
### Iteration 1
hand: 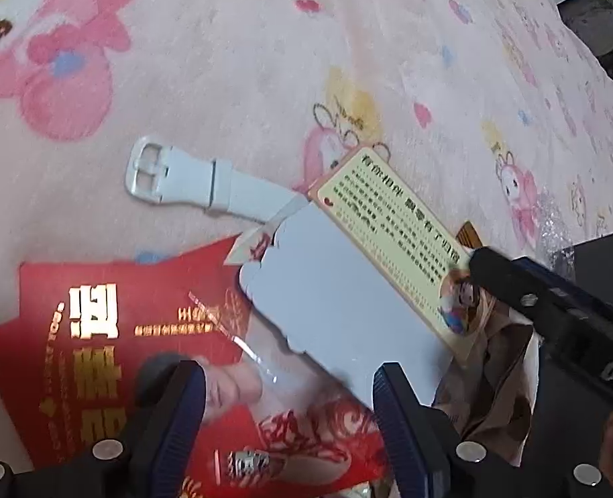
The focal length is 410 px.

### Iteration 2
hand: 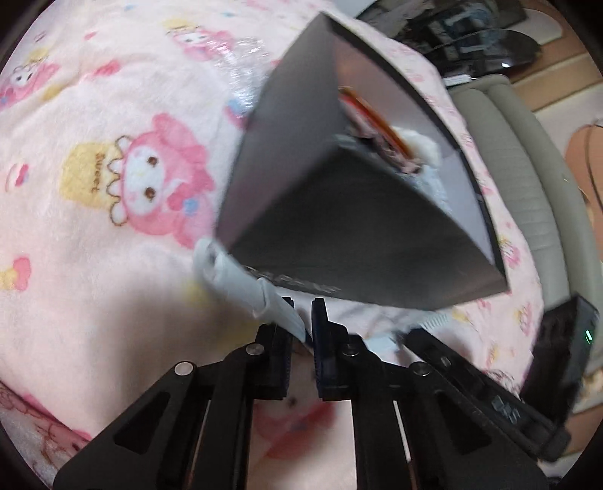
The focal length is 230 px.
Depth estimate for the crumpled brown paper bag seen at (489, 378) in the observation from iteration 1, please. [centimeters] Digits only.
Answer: 19.8
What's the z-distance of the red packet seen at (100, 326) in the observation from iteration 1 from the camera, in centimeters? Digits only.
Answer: 10.3
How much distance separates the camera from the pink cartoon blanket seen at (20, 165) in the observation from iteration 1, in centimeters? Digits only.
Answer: 9.4
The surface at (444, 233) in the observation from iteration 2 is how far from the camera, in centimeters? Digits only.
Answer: 8.3
